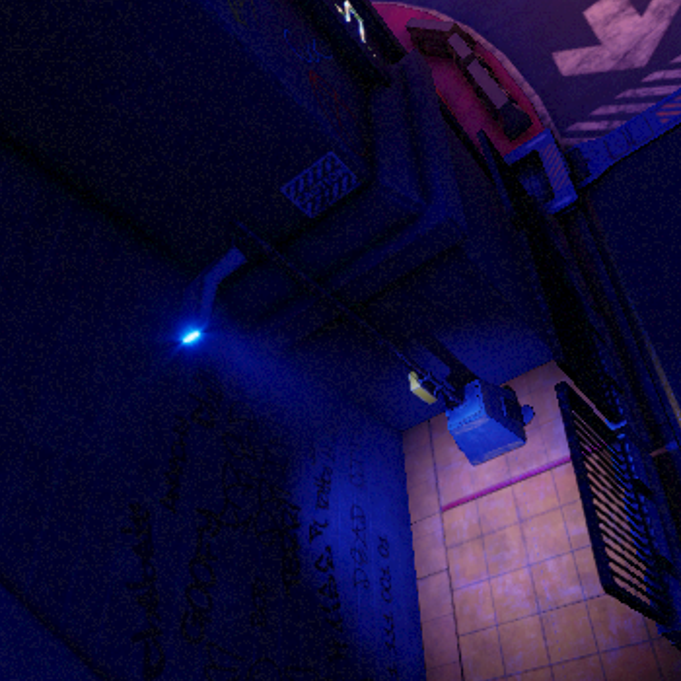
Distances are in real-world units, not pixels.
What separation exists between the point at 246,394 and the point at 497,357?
4226mm

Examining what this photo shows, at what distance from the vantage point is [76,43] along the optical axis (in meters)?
7.10

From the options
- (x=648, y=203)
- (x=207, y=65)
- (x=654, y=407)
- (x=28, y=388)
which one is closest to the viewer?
(x=28, y=388)

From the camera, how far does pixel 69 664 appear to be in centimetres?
522

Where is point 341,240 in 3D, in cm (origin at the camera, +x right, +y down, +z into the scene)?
(6, -134, 871)

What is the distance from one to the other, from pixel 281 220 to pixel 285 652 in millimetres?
5546

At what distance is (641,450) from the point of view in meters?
8.15

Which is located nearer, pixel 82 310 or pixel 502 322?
pixel 82 310

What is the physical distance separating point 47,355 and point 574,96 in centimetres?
1223

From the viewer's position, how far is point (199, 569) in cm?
701

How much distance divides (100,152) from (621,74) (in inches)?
427

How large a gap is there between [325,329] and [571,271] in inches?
167

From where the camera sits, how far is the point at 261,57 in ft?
23.8

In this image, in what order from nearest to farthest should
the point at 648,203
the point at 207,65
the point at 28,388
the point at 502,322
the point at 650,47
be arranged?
the point at 28,388 < the point at 207,65 < the point at 502,322 < the point at 648,203 < the point at 650,47

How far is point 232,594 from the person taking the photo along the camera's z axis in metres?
7.17

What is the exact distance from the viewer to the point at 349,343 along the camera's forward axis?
10.0 m

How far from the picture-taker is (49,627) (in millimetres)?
5579

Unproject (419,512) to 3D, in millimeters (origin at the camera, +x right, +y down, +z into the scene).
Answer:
(1429, 3070, 10723)

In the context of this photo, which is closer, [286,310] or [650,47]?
[286,310]

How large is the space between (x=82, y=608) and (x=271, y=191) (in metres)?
5.29

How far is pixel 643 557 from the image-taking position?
6.78 metres

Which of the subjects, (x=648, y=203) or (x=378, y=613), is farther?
(x=648, y=203)

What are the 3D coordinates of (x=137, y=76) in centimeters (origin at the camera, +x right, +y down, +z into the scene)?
(-216, -284, 734)
